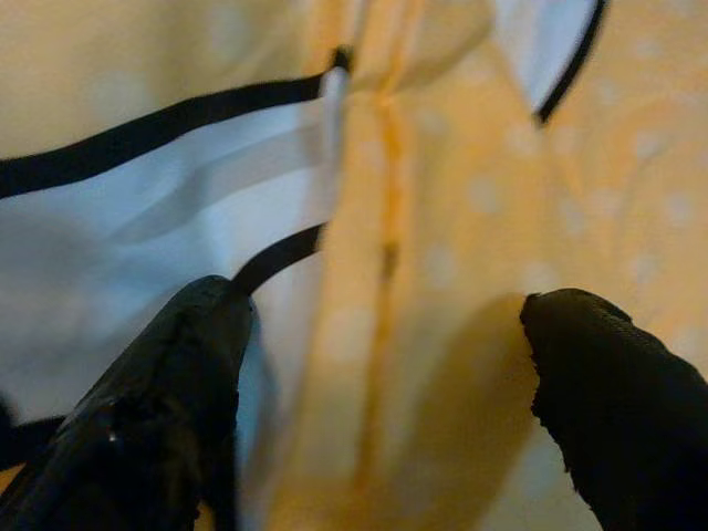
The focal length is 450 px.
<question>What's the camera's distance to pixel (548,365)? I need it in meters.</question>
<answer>Pixel (548,365) sits about 0.091 m away.</answer>
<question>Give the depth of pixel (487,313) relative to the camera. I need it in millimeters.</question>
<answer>It's 107 mm away.</answer>
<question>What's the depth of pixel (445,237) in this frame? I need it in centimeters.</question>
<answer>Its depth is about 10.8 cm.</answer>
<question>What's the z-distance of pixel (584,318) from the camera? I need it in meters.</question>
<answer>It's roughly 0.085 m from the lens.</answer>
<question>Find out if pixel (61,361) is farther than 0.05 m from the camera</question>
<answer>Yes</answer>
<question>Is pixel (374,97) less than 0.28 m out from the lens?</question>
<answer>Yes</answer>
